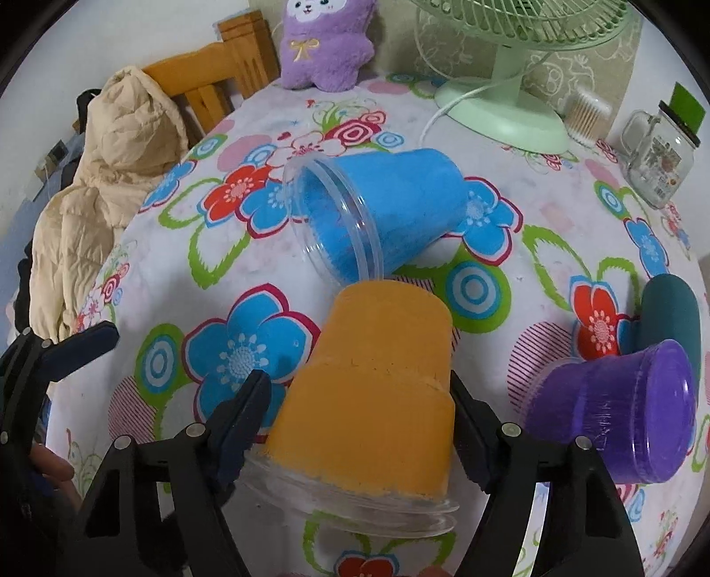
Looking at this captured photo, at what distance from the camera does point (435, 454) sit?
0.219 feet

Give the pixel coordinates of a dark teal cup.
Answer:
(669,320)

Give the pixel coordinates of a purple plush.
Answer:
(328, 40)

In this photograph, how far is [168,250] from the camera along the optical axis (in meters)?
0.186

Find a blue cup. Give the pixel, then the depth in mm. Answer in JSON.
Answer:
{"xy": [381, 213], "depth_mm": 103}

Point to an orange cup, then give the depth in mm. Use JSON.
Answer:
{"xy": [377, 394], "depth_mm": 70}

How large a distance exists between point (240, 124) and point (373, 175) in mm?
276

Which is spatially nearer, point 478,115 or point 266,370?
point 266,370

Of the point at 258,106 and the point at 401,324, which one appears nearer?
the point at 401,324

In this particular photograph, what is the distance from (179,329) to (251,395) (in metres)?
0.100

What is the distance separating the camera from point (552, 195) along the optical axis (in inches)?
6.91

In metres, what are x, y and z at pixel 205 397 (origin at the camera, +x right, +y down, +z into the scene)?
(-0.085, 0.054, 0.135)

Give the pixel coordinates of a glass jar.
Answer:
[656,160]

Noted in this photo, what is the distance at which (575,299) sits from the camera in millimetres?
137

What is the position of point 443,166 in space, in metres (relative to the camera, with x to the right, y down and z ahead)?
(0.046, -0.070, 0.122)

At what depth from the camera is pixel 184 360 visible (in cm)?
14.5

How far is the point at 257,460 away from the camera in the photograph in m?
0.064

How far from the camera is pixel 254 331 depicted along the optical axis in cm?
15.0

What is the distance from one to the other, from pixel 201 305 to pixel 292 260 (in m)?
0.068

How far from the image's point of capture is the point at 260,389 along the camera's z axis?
0.101m

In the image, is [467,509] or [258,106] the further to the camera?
[258,106]

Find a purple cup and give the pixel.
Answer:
(621,408)

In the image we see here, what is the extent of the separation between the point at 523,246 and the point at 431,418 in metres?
0.146
